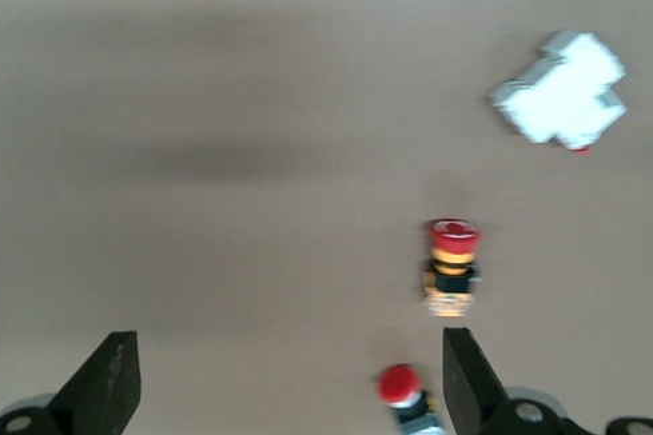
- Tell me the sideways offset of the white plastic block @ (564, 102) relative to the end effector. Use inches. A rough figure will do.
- My estimate is 7 in right.
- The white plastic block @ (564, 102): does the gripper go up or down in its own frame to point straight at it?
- Go up.
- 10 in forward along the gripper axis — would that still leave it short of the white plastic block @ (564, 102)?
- no
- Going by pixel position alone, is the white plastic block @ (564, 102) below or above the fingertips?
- In the photo, the white plastic block @ (564, 102) is above the fingertips.
